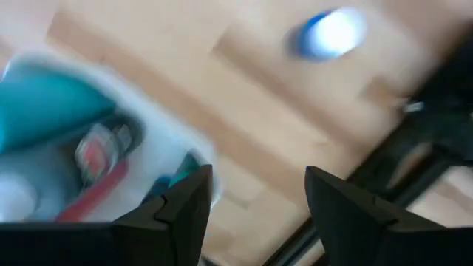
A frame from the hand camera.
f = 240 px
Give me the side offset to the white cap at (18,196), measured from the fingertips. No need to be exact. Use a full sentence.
Taken left-right from the claw, the white cap at (18,196) is located 13 cm left.
